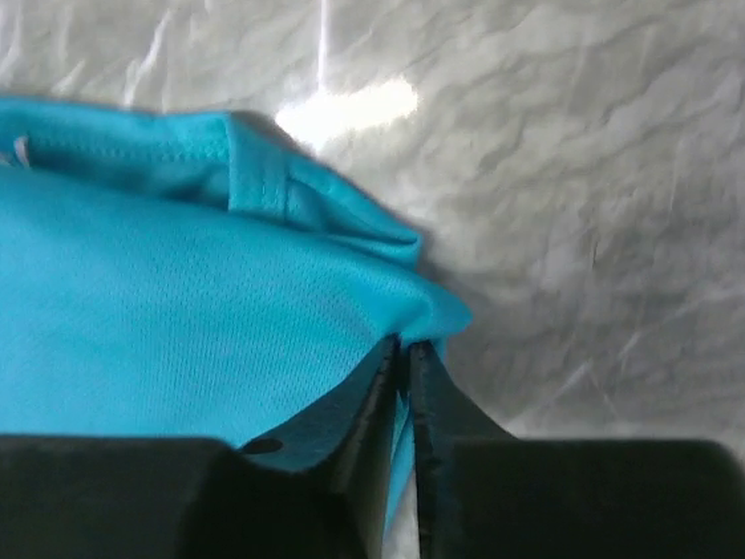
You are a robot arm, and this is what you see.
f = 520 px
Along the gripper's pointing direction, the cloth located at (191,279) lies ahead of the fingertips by 9 mm.
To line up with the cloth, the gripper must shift left.
